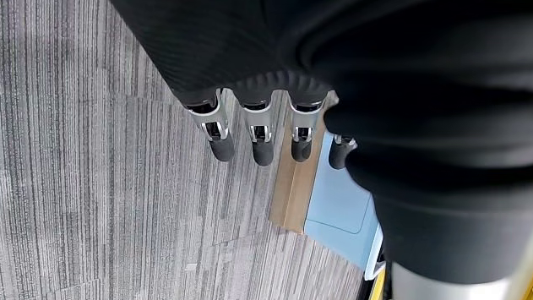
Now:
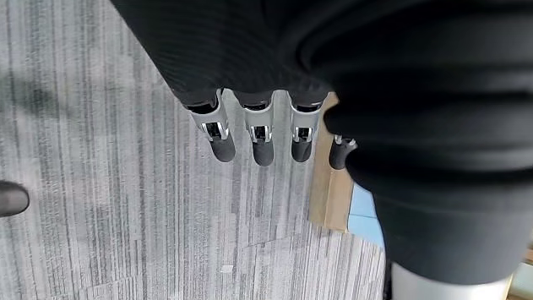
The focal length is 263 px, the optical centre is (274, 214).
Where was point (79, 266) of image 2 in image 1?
[48, 271]
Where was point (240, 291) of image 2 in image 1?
[202, 285]
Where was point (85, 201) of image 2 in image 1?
[55, 210]
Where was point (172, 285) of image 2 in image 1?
[138, 284]
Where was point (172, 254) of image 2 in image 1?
[140, 256]
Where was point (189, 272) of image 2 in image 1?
[155, 271]
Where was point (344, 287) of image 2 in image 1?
[295, 277]
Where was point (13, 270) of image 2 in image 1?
out of view
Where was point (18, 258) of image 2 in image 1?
out of view
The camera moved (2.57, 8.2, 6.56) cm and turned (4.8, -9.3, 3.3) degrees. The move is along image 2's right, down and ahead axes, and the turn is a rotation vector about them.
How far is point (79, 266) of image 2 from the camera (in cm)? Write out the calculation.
Match in image 1: (48, 271)
Lens distortion: small
With the camera's turn undone = (48, 271) rotated by (-4.8, 9.3, -3.3) degrees = (113, 297)
Shift in x = 113 − 79 = 34 px
Pixels from centre = 113 − 274 = -161 px
Depth = (focal length × move right − pixels from centre × move ahead) ÷ shift = (263 × 2.57 − (-161) × 6.56) ÷ 34 = (675.91 − (-1056.16)) ÷ 34 = 1732.07 ÷ 34 = 50.9 cm
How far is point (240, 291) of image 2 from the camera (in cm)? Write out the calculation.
Match in image 1: (202, 285)
Lens distortion: small
With the camera's turn undone = (202, 285) rotated by (-4.8, 9.3, -3.3) degrees = (250, 310)
Shift in y = 310 − 291 = 19 px
Pixels from centre = 310 − 214 = 96 px
Depth = (focal length × move down − pixels from centre × move ahead) ÷ shift = (263 × 8.2 − 96 × 6.56) ÷ 19 = (2156.6 − 629.76) ÷ 19 = 1526.84 ÷ 19 = 80.4 cm
